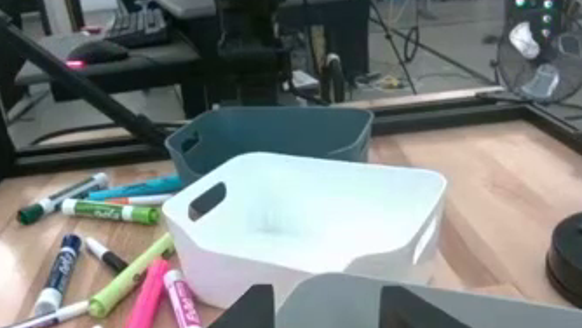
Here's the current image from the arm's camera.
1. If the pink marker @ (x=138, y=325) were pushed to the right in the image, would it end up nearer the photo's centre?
yes
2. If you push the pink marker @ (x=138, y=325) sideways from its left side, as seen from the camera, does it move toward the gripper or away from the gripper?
toward the gripper
